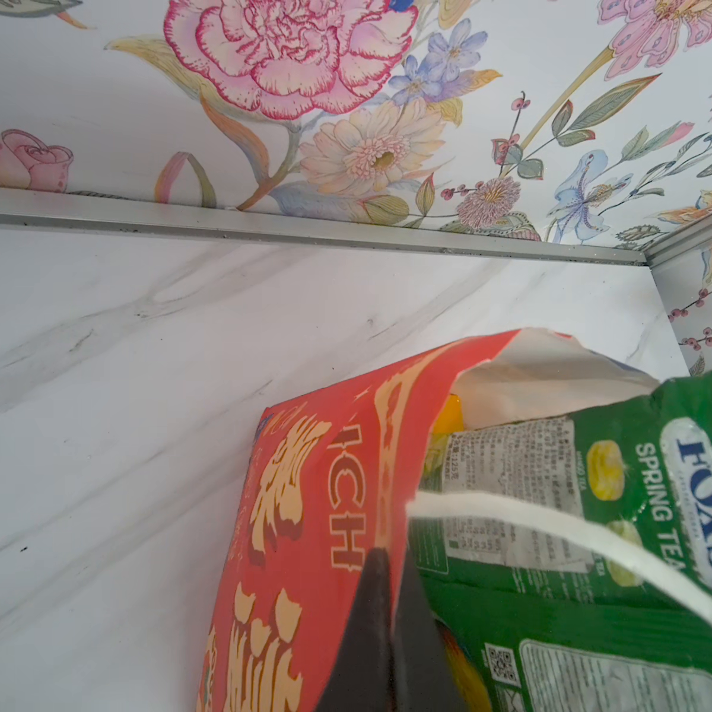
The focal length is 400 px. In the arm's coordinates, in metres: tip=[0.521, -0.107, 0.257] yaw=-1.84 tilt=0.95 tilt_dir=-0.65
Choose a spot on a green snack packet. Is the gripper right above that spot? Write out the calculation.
Green snack packet: pixel (698, 466)
Where the gripper would land: (232, 544)
Gap right in the image: about 0.043 m
Gap up in the image: about 0.020 m
Image right, in the arm's axes = (cos(yaw), sin(yaw)) = (cos(-1.84), sin(-1.84)) = (-0.266, -0.964)
Image up, in the arm's axes = (-sin(yaw), cos(yaw)) = (0.964, -0.266)
Move = gap right * image right + gap up * image up = 0.043 * (-0.266, -0.964) + 0.020 * (0.964, -0.266) = (0.008, -0.047) m
Goal = tip + move = (0.521, -0.107) + (0.008, -0.047) = (0.529, -0.154) m
Distance to move = sqrt(0.008^2 + (-0.047)^2) = 0.048 m
Lined up (within 0.02 m)? 0.048 >= 0.02, so no
